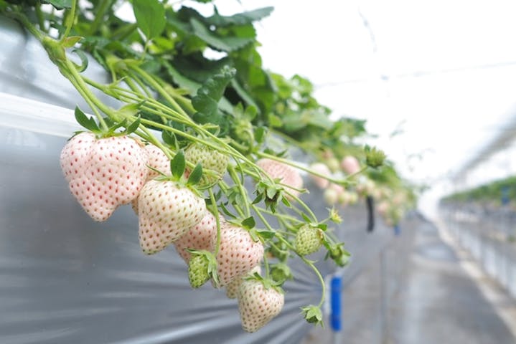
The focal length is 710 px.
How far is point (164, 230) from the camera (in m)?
0.370
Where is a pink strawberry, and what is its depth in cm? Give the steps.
Location: (103, 172)
Edge pixels: (61, 153), (141, 188)
Apparent size = √((141 − 61)² + (188 − 153)²) = 87 px
Physical size ≈ 4.5 cm
Depth = focal length × physical size ÷ apparent size = 710 × 4.5 ÷ 87 = 36.7 cm
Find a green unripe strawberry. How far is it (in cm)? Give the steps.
Location: (207, 162)
Edge pixels: (188, 146), (222, 175)
Apparent size = √((222 − 188)² + (175 − 146)²) = 45 px
Physical size ≈ 2.5 cm
Depth = focal length × physical size ÷ apparent size = 710 × 2.5 ÷ 45 = 39.4 cm
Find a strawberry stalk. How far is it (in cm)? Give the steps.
Location: (216, 220)
Edge pixels: (211, 188), (216, 256)
Apparent size = √((216 − 211)² + (256 − 188)²) = 68 px
Physical size ≈ 3.7 cm
Depth = focal length × physical size ÷ apparent size = 710 × 3.7 ÷ 68 = 38.6 cm
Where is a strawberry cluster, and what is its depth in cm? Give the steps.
Location: (176, 213)
Edge pixels: (73, 136), (282, 291)
Apparent size = √((282 − 73)² + (291 − 136)²) = 260 px
Physical size ≈ 13.7 cm
Depth = focal length × physical size ÷ apparent size = 710 × 13.7 ÷ 260 = 37.4 cm
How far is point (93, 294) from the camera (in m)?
0.449
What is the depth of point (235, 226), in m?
0.410
